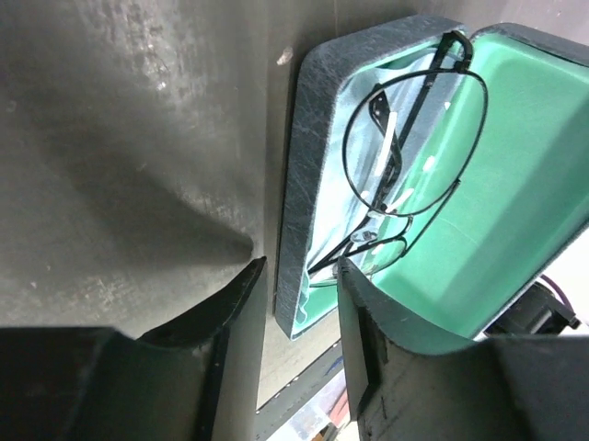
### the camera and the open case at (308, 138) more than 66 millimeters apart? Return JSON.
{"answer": true}

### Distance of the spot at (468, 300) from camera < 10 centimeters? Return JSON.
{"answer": false}

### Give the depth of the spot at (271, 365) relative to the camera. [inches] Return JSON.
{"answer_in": 10.6}

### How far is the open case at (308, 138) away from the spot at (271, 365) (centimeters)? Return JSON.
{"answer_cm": 21.1}

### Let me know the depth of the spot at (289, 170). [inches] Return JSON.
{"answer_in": 4.9}

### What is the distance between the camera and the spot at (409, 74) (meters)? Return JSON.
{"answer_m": 0.106}

